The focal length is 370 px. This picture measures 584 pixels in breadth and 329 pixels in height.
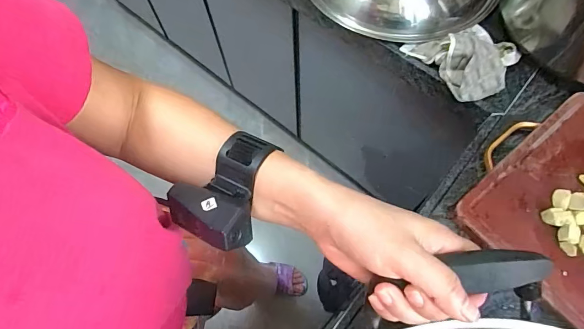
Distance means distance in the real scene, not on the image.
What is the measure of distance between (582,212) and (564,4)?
0.315 m

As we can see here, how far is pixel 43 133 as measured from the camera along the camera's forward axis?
19.1 centimetres

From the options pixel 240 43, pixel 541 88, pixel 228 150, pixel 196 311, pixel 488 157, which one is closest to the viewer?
pixel 228 150

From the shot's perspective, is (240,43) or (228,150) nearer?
(228,150)

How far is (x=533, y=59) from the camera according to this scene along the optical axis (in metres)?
0.586

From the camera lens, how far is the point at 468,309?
219 mm

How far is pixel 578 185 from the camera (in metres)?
0.493

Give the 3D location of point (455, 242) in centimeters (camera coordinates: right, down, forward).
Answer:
(10.7, 5.0, 24.3)

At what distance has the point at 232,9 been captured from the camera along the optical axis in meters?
0.946

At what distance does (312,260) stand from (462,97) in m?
0.790

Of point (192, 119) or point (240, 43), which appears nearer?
point (192, 119)

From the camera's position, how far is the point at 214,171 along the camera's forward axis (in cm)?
29.6

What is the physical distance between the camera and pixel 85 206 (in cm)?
20.5

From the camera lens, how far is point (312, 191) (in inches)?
10.07

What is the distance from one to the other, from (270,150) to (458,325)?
0.189 m

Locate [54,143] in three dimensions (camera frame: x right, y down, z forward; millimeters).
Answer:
(-124, -11, 195)

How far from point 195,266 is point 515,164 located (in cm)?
44.0

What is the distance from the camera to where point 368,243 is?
0.754 feet

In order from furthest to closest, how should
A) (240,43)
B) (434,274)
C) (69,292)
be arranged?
1. (240,43)
2. (434,274)
3. (69,292)

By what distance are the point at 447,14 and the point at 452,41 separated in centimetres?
11.0

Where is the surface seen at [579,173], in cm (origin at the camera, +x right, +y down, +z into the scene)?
(38.7, 1.1, 50.0)

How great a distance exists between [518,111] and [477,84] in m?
0.083

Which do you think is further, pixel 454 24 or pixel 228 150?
pixel 454 24
